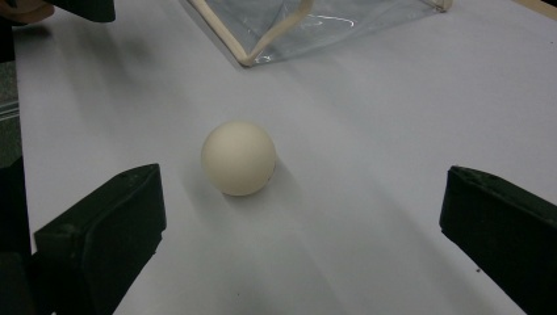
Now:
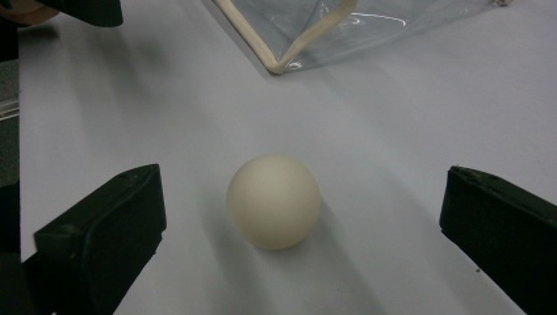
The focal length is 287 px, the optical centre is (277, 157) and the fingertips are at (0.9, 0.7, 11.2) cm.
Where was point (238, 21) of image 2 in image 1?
[214, 23]
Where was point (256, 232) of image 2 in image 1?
[225, 181]
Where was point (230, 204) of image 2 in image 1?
[204, 161]
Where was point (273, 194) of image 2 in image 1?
[237, 149]
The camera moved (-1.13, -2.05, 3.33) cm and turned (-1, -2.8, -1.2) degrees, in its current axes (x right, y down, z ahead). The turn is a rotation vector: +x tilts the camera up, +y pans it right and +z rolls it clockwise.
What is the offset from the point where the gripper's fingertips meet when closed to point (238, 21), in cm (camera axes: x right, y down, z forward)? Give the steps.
In image 1: (214, 23)
Lens distortion: small
Corrected for the turn = (214, 23) rotated by (1, 2.8, 1.2) degrees = (231, 17)
Parallax in x = 231 - 238 = -7 px, too small to triangulate
Depth by eye: about 22.5 cm
Right of the camera = (x - centre x) * depth / focal length = (238 - 277) * 22.5 / 287 = -3.1 cm
Down from the camera = (y - centre y) * depth / focal length = (21 - 157) * 22.5 / 287 = -10.7 cm
From the fingertips = (right, down, depth) - fingertips = (-3.1, -10.7, 22.5) - (0.9, 0.7, 11.2) = (-4.0, -11.4, 11.3) cm
Between the fingers? no
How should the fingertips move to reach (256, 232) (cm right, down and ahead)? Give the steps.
In image 1: (225, 181)
Lens distortion: small
Corrected for the turn = (225, 181) rotated by (1, 2.8, 1.2) degrees = (239, 175)
Parallax in y = 175 - 232 = -57 px
Pixels from centre = 175 - 157 = 18 px
Depth = (focal length * move down - pixels from centre * move ahead) / parallax = (287 * (-2.05) - 18 * 3.33) / (-57) = (-588.35 - 59.94) / (-57) = -648.29 / (-57) = 11.4 cm
Right of the camera = (x - centre x) * depth / focal length = (256 - 277) * 11.4 / 287 = -0.8 cm
Down from the camera = (y - centre y) * depth / focal length = (232 - 157) * 11.4 / 287 = 3.0 cm
From the fingertips = (right, down, depth) - fingertips = (-0.8, 3.0, 11.4) - (0.9, 0.7, 11.2) = (-1.7, 2.3, 0.2) cm
Between the fingers? no
